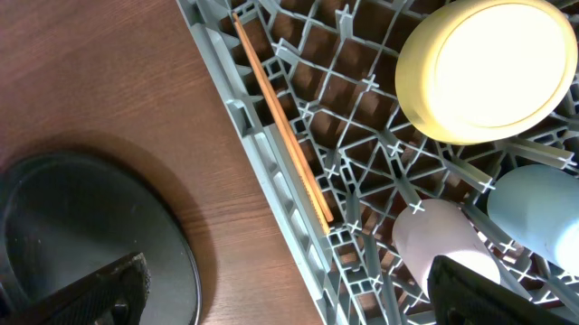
Which way is the yellow bowl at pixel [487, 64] from the hand, and how far along each of the hand's axes?
137 millimeters to the right, 49 millimeters up and 139 millimeters forward.
Where is the light-blue cup left-right relative to the gripper fingers, and how far?
Roughly 200 millimeters to the right.
How far does the light-blue cup lie from the point of view of this shot?
Estimated at 236 millimeters.
